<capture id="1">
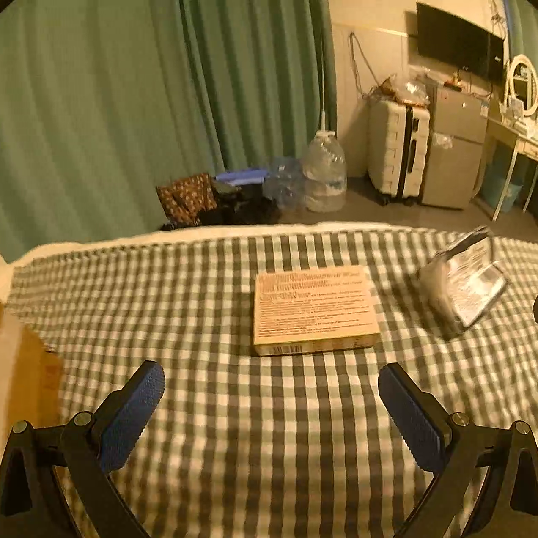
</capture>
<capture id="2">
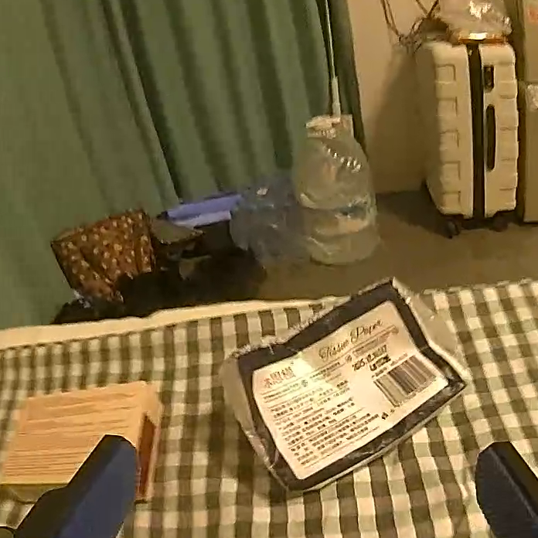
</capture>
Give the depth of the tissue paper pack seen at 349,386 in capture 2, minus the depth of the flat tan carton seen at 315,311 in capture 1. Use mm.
54mm.

